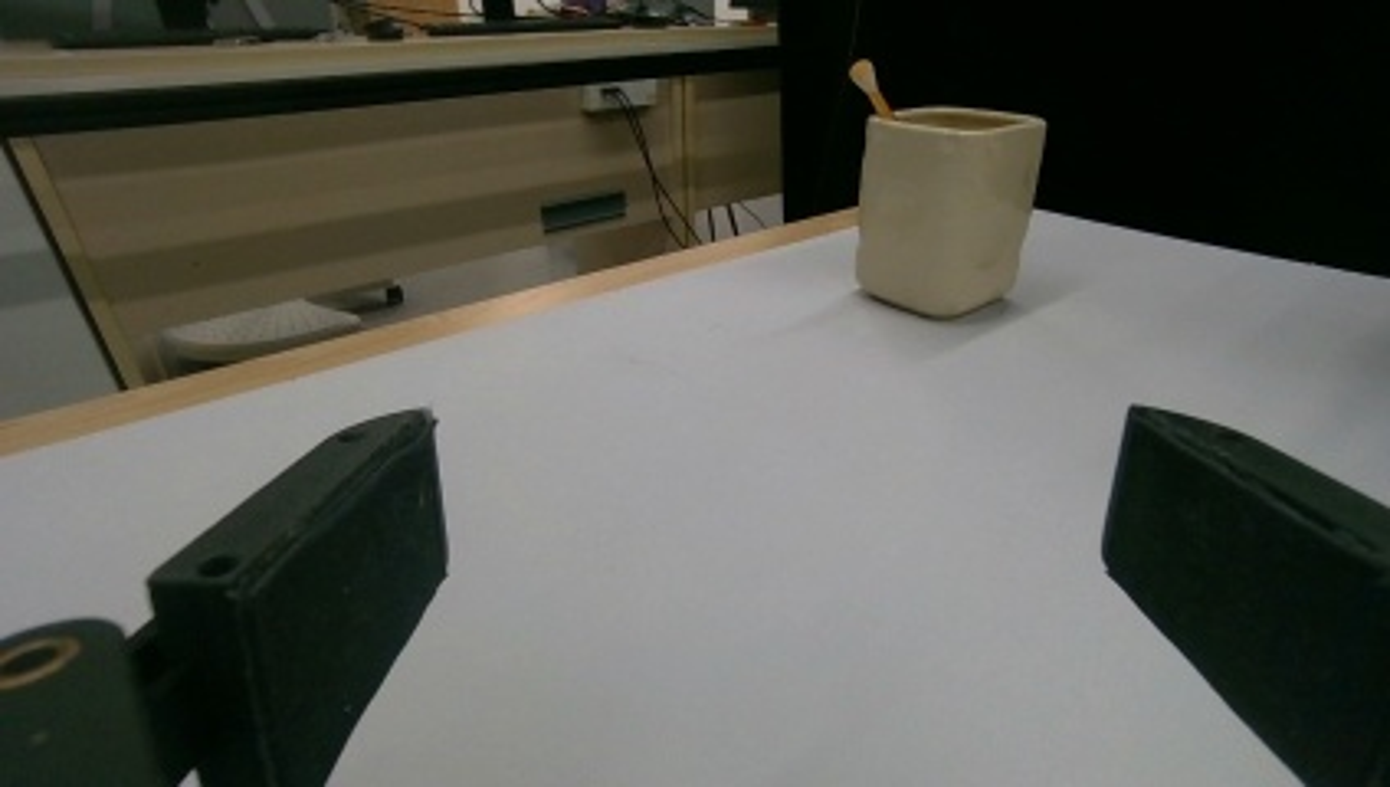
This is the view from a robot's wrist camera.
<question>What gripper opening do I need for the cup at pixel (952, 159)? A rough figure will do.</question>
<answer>From the image, the width of the cup at pixel (952, 159) is estimated at 0.10 m.</answer>
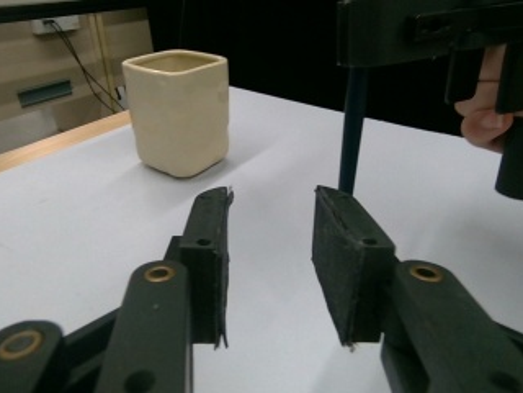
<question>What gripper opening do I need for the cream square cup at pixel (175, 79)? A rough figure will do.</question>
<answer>From the image, the width of the cream square cup at pixel (175, 79) is estimated at 0.10 m.</answer>
